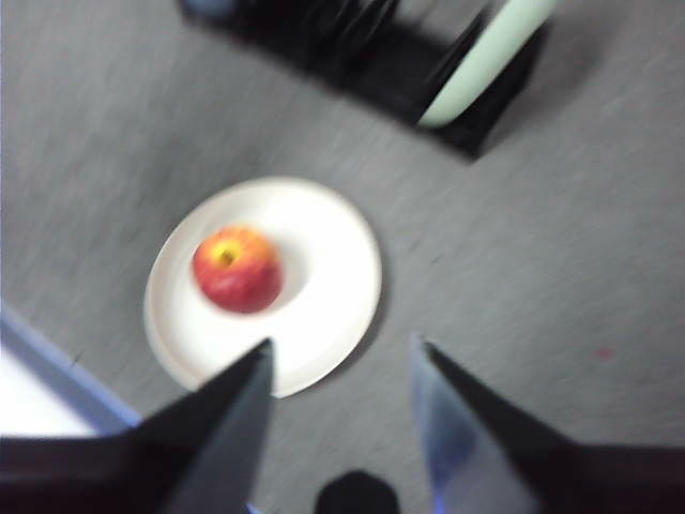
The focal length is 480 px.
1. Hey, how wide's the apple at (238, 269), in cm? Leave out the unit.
7.5
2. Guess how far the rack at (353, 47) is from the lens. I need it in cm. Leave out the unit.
51.1
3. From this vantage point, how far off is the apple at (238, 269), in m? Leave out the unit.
0.379
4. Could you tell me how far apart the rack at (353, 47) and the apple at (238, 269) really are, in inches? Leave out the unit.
11.1
